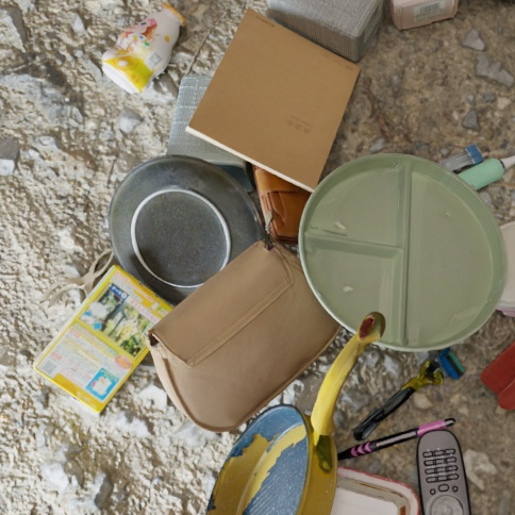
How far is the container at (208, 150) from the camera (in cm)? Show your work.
Endpoints: (198, 74), (251, 193)
Real size ≈ 14.8 cm
Size in the image = √((251 − 198)² + (193 − 74)²) = 130 px
Focal length ≈ 980 px
Depth = focal length × real size / size in the image = 980 × 14.8 / 130 = 111.6 cm
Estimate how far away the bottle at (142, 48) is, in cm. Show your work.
Endpoints: (176, 10), (115, 83)
Real size ≈ 11.2 cm
Size in the image = √((176 − 115)² + (83 − 10)²) = 95 px
Depth = focal length × real size / size in the image = 980 × 11.2 / 95 = 115.5 cm
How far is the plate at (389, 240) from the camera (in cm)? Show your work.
Endpoints: (297, 252), (506, 252)
Real size ≈ 22.2 cm
Size in the image = 506 − 297 = 209 px
Depth = focal length × real size / size in the image = 980 × 22.2 / 209 = 104.1 cm
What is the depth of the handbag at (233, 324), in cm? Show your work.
Endpoints: (169, 397), (308, 283)
Real size ≈ 19.0 cm
Size in the image = √((308 − 169)² + (397 − 283)²) = 180 px
Depth = focal length × real size / size in the image = 980 × 19.0 / 180 = 103.4 cm
